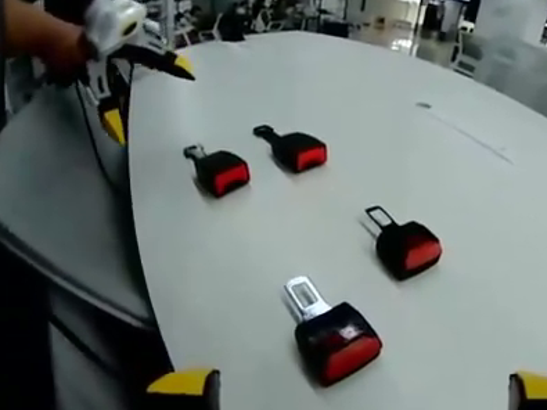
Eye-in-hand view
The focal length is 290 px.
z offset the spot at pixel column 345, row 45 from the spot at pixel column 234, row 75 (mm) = 455
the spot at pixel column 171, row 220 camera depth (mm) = 327
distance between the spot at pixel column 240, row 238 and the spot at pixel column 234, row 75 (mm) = 687
